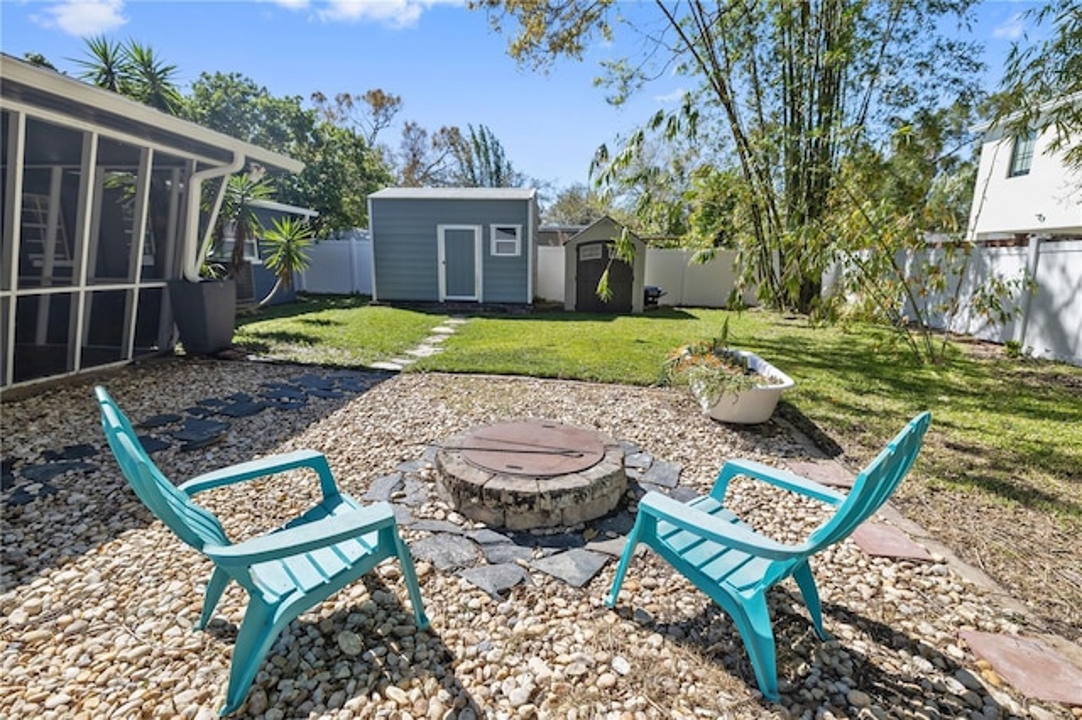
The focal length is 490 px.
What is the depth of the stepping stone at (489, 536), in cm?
256.2
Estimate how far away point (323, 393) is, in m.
5.070
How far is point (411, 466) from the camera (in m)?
3.371
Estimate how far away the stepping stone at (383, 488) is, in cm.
307.6
